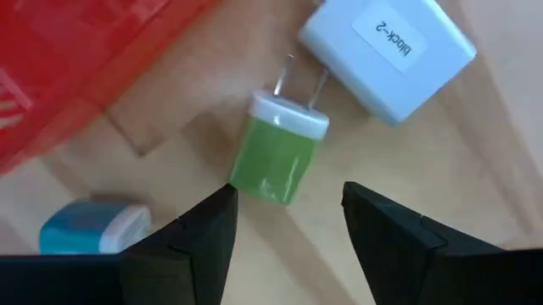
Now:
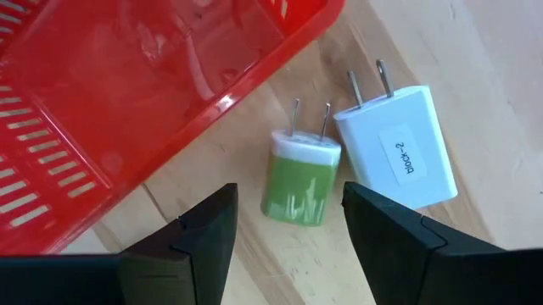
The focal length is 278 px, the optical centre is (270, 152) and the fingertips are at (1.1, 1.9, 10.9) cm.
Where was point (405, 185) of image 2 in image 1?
[406, 70]
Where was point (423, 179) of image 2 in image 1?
[428, 56]
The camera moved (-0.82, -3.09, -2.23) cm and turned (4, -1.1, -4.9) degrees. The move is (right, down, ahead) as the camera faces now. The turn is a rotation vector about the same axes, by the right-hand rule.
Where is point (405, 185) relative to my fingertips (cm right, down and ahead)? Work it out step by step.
Same point in image 1: (406, 70)
Lens distortion: small
Without the rotation = (406, 70) rotated by (-4, 1.1, 4.9) degrees = (416, 102)
Disparity in y = 102 - 185 = -83 px
Pixels from centre = 102 - 152 = -50 px
Depth = (focal length · move down - pixels from centre · move ahead) / disparity = (278 · (-3.09) - (-50) · (-2.23)) / (-83) = (-859.02 - 111.5) / (-83) = -970.52 / (-83) = 11.7 cm
Right of the camera = (x - centre x) · depth / focal length = (405 - 270) · 11.7 / 278 = 5.7 cm
Down from the camera = (y - centre y) · depth / focal length = (185 - 152) · 11.7 / 278 = 1.4 cm
From the fingertips = (right, down, depth) - fingertips = (5.7, 1.4, 11.7) - (1.1, 1.9, 10.9) = (4.6, -0.5, 0.8) cm
Between the fingers? maybe
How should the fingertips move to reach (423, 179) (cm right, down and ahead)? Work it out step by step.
Same point in image 1: (428, 56)
Lens distortion: small
Without the rotation = (428, 56) rotated by (-4, 1.1, 4.9) degrees = (439, 90)
Disparity in y = 90 - 179 = -89 px
Pixels from centre = 90 - 152 = -62 px
Depth = (focal length · move down - pixels from centre · move ahead) / disparity = (278 · (-3.09) - (-62) · (-2.23)) / (-89) = (-859.02 - 138.26) / (-89) = -997.28 / (-89) = 11.2 cm
Right of the camera = (x - centre x) · depth / focal length = (423 - 270) · 11.2 / 278 = 6.2 cm
Down from the camera = (y - centre y) · depth / focal length = (179 - 152) · 11.2 / 278 = 1.1 cm
From the fingertips = (right, down, depth) - fingertips = (6.2, 1.1, 11.2) - (1.1, 1.9, 10.9) = (5.1, -0.8, 0.3) cm
Between the fingers? no
